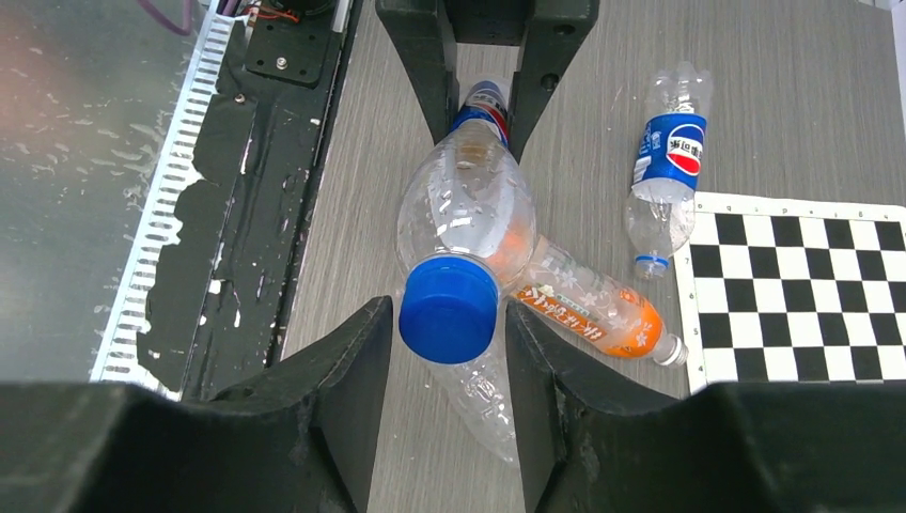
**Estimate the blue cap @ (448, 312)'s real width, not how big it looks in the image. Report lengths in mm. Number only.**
29

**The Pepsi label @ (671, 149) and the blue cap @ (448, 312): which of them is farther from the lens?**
Pepsi label

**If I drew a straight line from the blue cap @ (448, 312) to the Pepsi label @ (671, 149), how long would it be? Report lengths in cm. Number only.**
39.9

